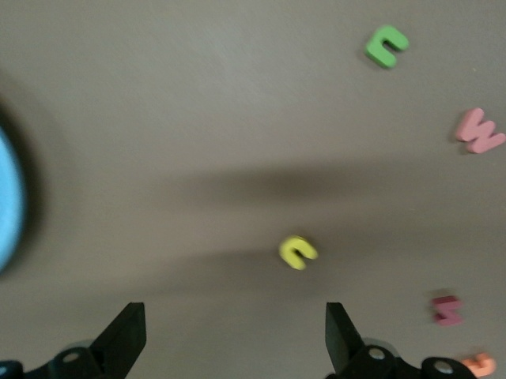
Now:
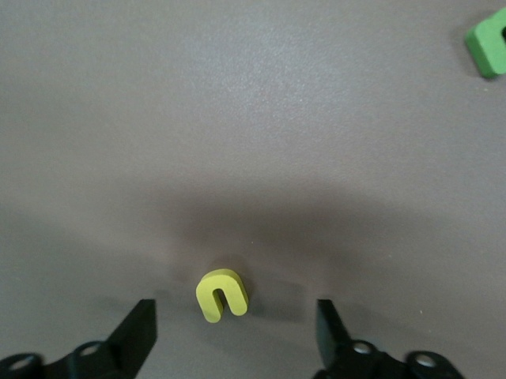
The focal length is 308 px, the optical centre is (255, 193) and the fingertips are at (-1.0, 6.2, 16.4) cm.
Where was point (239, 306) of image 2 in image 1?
[312, 254]
